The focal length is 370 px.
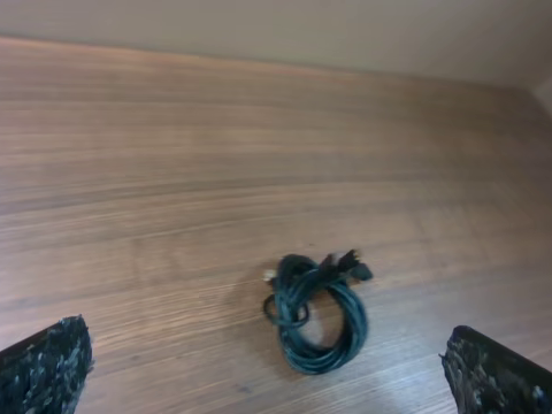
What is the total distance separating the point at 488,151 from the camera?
0.688 meters

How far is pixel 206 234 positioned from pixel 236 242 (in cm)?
3.3

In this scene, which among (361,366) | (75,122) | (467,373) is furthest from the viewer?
(75,122)

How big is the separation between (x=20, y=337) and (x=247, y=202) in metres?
0.248

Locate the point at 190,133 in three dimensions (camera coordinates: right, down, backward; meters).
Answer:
(-0.105, -0.090, -0.457)

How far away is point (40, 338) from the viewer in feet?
0.247

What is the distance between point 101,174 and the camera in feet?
1.270

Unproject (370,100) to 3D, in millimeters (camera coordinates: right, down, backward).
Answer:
(161, -181, -633)

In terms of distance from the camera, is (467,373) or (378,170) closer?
(467,373)

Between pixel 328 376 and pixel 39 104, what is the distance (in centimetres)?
41.8

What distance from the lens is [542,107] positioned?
0.875 metres

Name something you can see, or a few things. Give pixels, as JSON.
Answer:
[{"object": "cables", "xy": [320, 313]}]

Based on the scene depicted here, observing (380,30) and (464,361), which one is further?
(380,30)

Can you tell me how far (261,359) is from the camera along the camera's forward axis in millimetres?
349

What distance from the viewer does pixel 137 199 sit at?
387 mm

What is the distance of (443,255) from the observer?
507 millimetres

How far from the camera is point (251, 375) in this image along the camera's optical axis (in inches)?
13.30

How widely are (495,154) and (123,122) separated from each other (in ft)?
2.090
